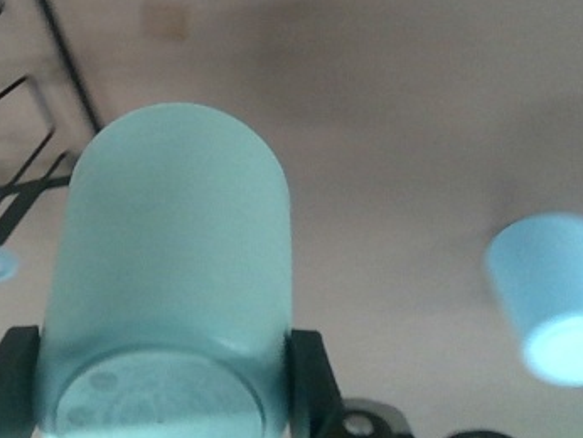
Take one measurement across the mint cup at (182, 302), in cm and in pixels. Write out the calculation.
Actual size ~ 5.7 cm
Opposite edges: (49, 296), (289, 308)
Size in pixels = sqrt((289 - 49)**2 + (308 - 296)**2) = 240 px
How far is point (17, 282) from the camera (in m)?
0.545
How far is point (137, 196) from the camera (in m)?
0.167
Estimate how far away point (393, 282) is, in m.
0.474
